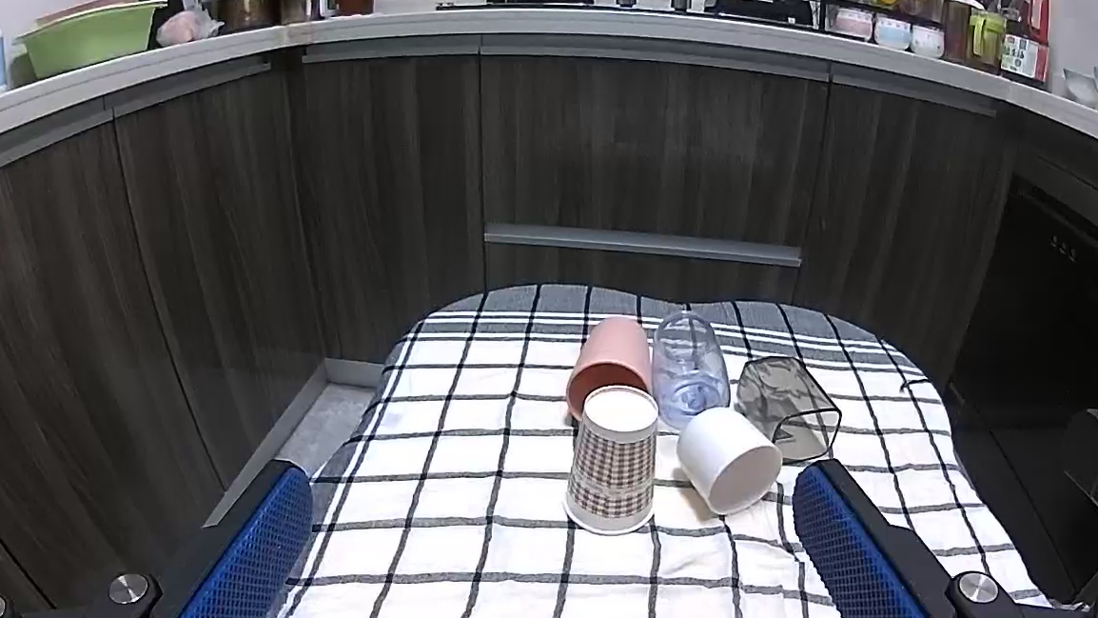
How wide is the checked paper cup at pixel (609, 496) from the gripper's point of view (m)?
0.057

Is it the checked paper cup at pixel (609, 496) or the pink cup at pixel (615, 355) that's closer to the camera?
checked paper cup

